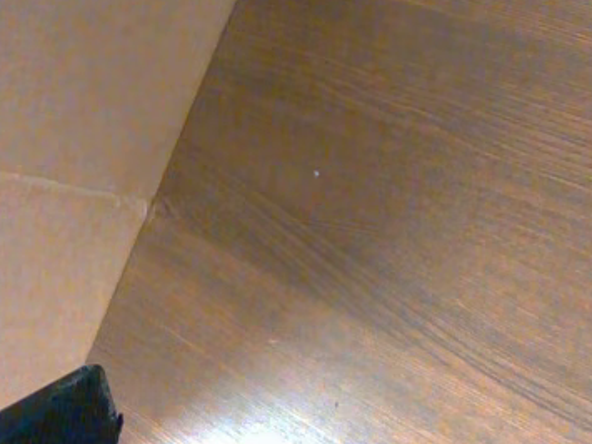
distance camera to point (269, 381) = 506 millimetres.
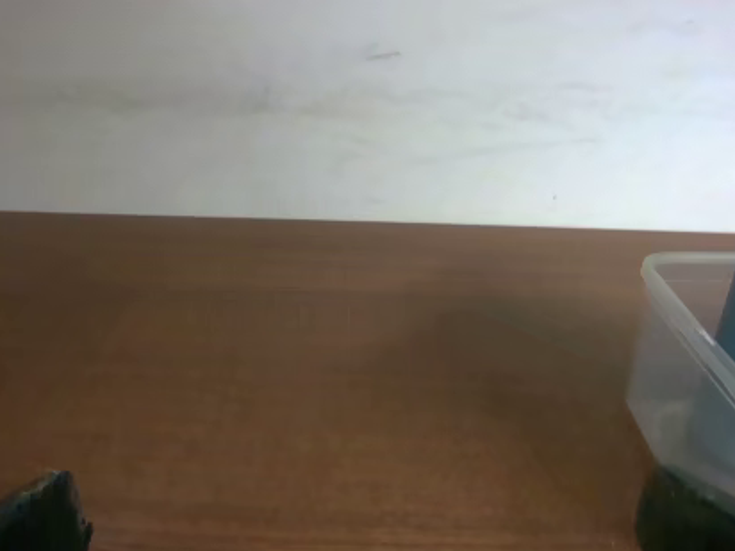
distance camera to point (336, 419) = 359 millimetres.
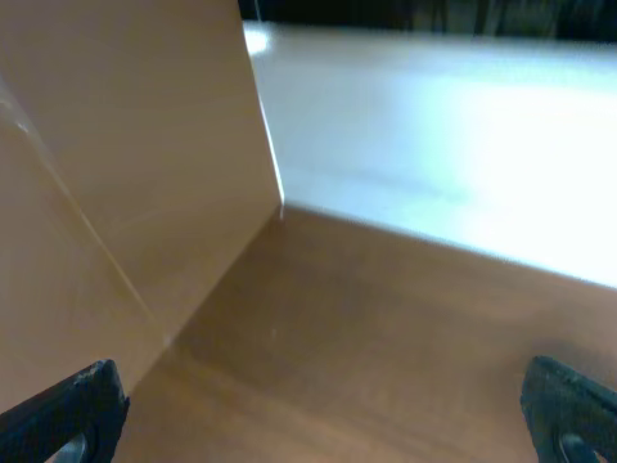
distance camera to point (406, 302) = 755 millimetres.
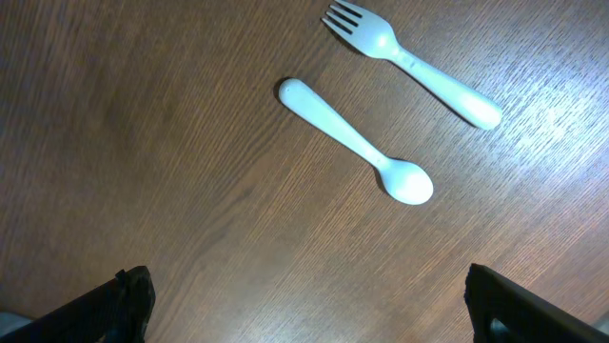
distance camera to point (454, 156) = 260 millimetres.
